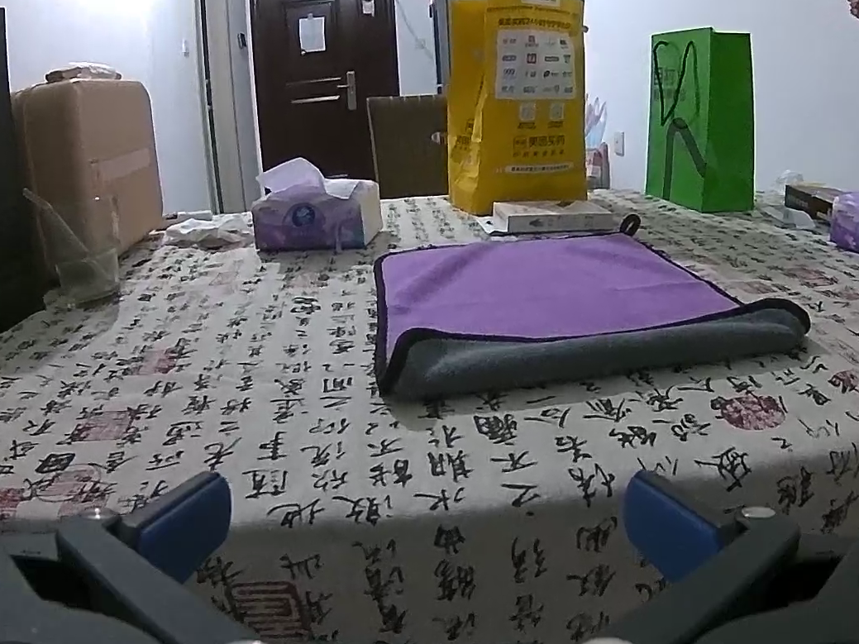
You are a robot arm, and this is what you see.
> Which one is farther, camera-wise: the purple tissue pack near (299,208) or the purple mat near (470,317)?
purple tissue pack
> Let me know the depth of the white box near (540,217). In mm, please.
710
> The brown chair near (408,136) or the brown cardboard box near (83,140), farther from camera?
brown chair
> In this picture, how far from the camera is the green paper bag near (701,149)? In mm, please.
801
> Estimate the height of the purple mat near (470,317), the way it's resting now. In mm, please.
28
